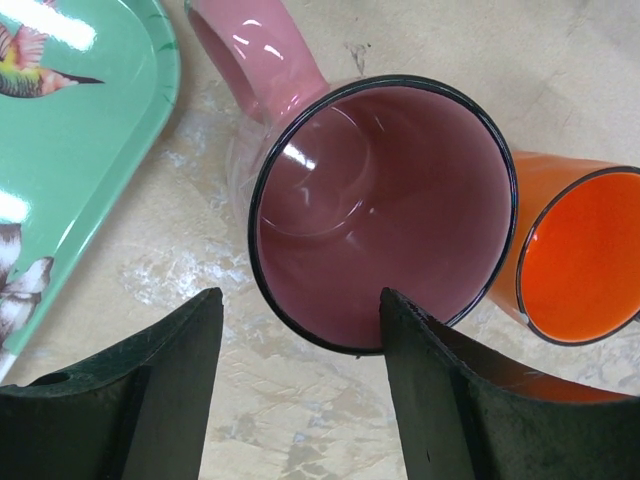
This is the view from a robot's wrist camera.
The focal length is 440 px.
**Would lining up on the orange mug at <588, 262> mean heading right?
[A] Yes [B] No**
A

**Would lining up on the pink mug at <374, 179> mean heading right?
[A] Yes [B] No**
A

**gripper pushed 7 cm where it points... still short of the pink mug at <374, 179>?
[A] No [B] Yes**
B

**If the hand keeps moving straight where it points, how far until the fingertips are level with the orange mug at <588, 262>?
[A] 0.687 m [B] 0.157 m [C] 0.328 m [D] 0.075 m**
D

